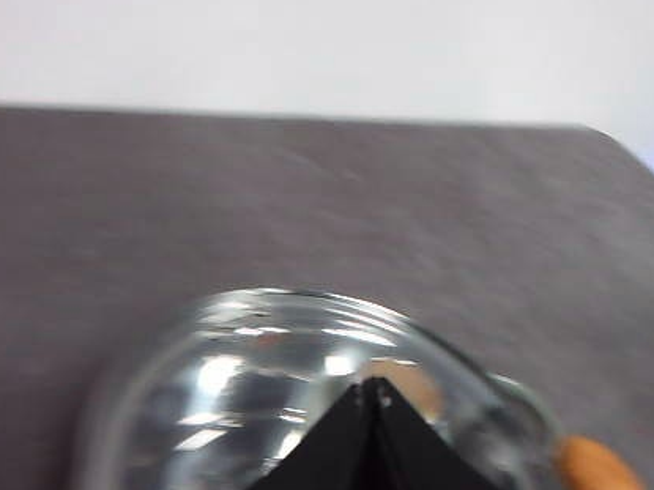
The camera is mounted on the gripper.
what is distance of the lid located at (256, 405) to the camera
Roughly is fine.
40 centimetres
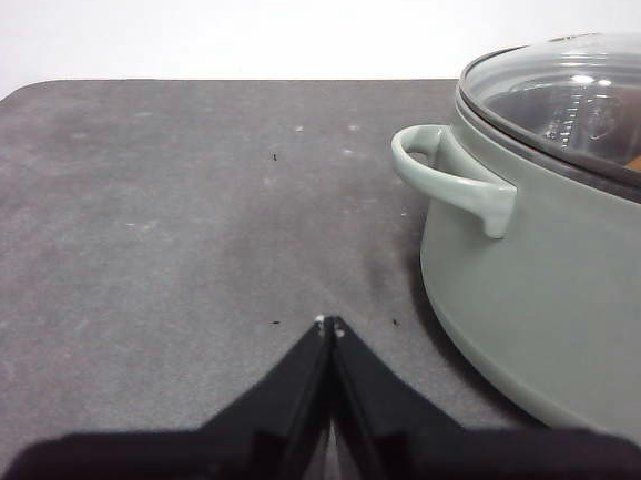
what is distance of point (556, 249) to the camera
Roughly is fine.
19 centimetres
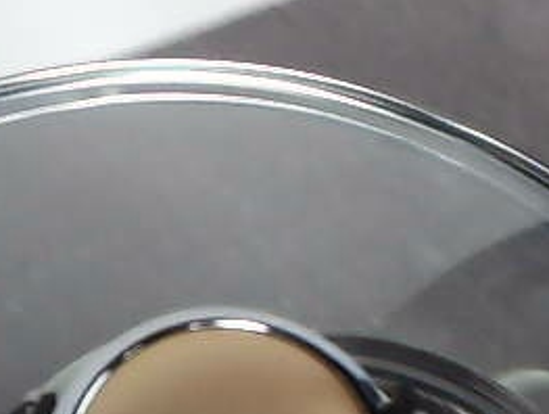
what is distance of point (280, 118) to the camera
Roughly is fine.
21 centimetres
